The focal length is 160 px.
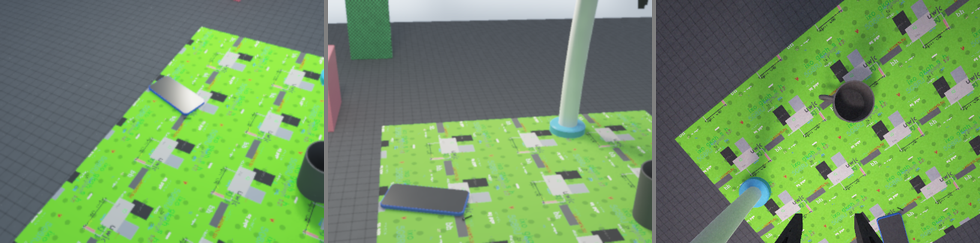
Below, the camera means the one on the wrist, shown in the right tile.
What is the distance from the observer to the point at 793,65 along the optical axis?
46.2 cm

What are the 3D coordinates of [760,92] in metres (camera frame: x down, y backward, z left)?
(-0.076, -0.470, 0.158)

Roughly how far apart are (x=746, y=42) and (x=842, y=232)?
123.2cm

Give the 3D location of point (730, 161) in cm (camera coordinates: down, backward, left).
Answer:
(12.4, -48.3, 25.9)

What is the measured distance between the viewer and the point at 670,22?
3.906ft

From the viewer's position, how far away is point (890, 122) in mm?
445

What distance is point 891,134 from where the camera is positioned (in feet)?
1.46

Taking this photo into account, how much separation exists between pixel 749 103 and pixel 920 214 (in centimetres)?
61.2

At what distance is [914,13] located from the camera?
435 millimetres

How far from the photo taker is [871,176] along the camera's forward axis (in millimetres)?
452

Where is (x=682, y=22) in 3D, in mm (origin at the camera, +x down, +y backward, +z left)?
(-630, -1184, 875)

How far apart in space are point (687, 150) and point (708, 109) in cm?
81.1

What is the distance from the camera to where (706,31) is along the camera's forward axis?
46.23 inches

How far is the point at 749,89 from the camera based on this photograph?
18.61 inches

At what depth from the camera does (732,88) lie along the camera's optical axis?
1171mm
